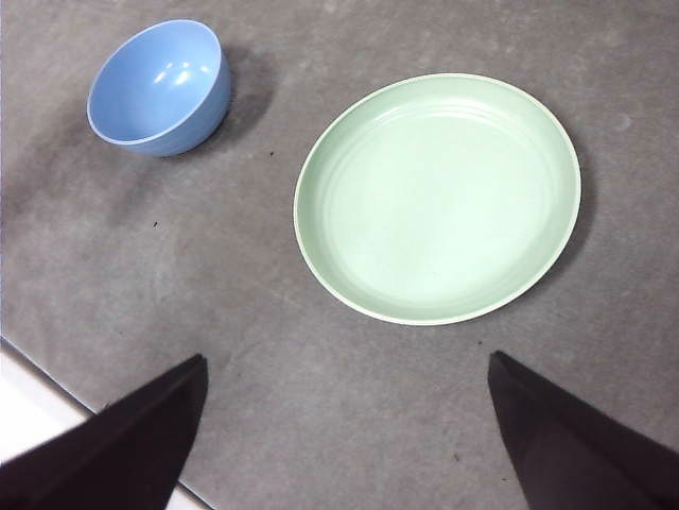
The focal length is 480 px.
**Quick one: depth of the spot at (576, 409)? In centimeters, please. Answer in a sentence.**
Relative to the camera, the spot at (576, 409) sits at a depth of 9.0 cm.

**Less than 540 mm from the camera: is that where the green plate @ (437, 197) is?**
yes

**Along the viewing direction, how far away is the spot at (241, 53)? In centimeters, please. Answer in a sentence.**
The z-distance from the camera to the spot at (241, 53) is 48.9 cm.

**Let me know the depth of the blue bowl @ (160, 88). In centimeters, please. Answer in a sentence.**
Seen from the camera, the blue bowl @ (160, 88) lies at a depth of 48.3 cm.

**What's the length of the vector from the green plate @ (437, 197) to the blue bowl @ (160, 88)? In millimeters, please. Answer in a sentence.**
The 3D distance between the green plate @ (437, 197) and the blue bowl @ (160, 88) comes to 310 mm.

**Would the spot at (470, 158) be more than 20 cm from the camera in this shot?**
yes

